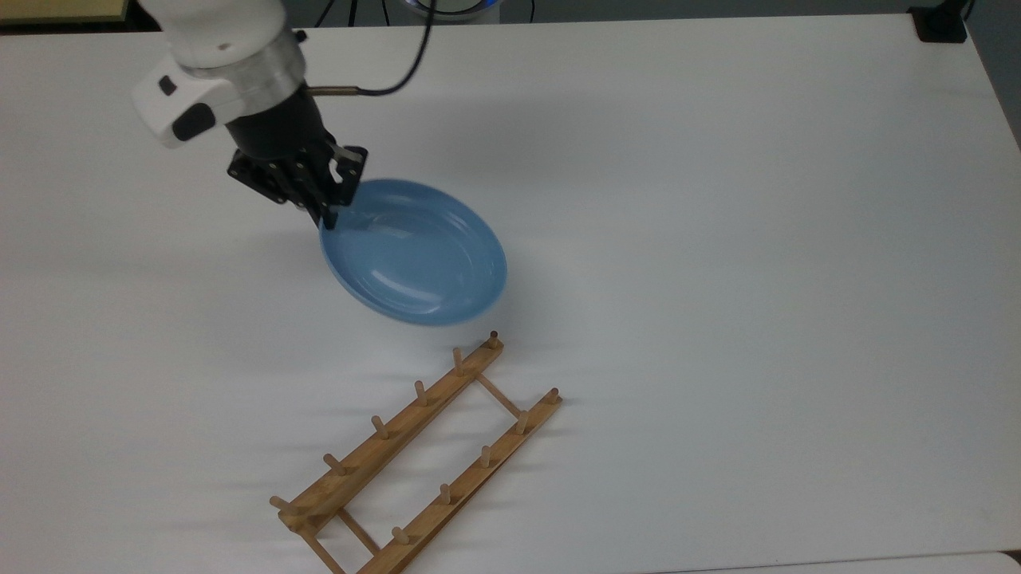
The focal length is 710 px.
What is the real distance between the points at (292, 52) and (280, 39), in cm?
1.8
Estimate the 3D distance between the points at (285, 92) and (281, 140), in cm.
4.7
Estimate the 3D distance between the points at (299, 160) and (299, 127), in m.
0.046
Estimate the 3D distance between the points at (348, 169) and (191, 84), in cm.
15.1
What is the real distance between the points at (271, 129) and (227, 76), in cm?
6.2
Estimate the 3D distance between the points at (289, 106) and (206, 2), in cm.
10.9
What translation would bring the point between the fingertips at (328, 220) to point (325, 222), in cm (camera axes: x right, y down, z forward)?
0.1, 0.3, -1.7
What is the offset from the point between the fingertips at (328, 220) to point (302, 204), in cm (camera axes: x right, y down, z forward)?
-1.5, -1.2, -3.8
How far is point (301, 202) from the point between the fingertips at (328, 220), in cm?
4.6
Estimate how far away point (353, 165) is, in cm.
62.7
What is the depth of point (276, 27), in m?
0.519
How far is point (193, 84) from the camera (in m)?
0.512
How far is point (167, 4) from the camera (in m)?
0.460
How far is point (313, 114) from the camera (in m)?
0.592
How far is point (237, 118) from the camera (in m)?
0.560
